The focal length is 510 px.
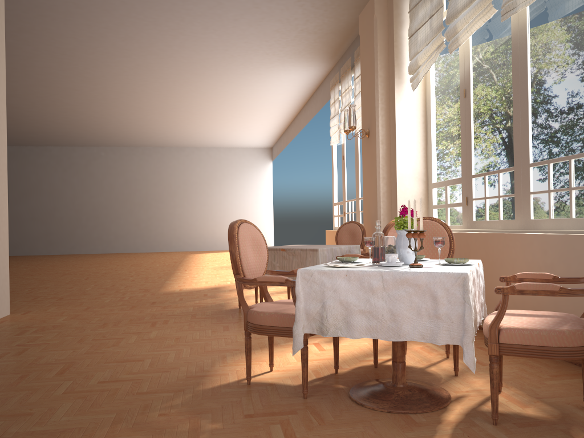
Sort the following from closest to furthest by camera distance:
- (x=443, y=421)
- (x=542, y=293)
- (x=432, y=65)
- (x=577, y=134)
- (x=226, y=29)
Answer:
(x=542, y=293) < (x=443, y=421) < (x=577, y=134) < (x=432, y=65) < (x=226, y=29)

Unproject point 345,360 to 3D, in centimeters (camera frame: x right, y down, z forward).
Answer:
(35, 88, 331)

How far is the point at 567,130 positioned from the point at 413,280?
77.3 inches

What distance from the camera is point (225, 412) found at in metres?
2.41

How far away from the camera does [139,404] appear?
8.37 ft

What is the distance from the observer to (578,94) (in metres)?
3.26

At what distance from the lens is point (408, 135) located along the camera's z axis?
18.0 ft

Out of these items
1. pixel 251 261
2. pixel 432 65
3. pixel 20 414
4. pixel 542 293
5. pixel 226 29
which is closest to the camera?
pixel 542 293

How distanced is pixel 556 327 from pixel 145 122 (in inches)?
560

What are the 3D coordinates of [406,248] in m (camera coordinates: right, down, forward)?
(0.57, 0.12, 2.52)

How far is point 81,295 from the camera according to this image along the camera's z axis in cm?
689

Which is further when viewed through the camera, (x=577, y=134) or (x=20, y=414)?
(x=577, y=134)

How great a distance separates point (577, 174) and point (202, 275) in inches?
285

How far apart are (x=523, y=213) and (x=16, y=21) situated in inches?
296

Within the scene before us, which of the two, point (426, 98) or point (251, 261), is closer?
point (251, 261)

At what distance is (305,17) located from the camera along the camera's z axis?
24.8 feet

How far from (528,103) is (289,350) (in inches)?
99.4

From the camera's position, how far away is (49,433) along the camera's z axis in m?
2.21

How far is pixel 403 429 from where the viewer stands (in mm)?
2177

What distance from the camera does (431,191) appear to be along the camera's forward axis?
542 cm

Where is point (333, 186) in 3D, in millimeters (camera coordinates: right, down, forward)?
(803, -735, 9689)

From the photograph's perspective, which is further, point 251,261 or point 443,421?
point 251,261

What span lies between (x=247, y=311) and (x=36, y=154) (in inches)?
727
